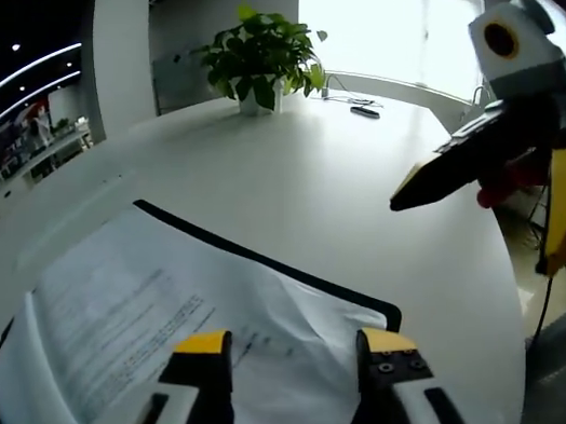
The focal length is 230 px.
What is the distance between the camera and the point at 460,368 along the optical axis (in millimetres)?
86

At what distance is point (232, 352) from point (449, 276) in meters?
0.18

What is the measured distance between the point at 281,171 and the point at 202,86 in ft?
9.42

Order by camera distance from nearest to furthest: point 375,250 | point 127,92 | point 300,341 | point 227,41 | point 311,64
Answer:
1. point 300,341
2. point 375,250
3. point 227,41
4. point 311,64
5. point 127,92

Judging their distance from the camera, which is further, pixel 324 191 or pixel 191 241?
pixel 324 191

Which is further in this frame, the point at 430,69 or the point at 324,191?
the point at 430,69

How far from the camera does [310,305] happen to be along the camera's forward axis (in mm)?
129

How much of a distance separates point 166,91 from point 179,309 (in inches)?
137.74

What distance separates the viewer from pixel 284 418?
0.07m

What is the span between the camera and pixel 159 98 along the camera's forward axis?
2742mm

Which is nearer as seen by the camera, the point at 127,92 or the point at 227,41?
the point at 227,41

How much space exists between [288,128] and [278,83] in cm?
20.1

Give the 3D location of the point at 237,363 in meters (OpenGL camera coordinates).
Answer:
(-0.026, -0.079, -0.100)

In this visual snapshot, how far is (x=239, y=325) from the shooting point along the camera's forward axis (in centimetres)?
12.0

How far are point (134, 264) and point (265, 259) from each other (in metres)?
0.12

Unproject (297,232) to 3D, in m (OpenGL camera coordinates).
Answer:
(0.013, -0.018, -0.203)

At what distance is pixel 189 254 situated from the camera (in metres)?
0.17

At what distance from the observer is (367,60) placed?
167.9 centimetres

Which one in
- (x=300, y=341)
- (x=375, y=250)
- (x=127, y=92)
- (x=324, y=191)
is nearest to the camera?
(x=300, y=341)

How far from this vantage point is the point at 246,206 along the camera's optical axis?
239 mm

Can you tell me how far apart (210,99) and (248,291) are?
3.00m

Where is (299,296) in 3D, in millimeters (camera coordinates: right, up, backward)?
(10, -52, -135)

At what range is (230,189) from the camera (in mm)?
271
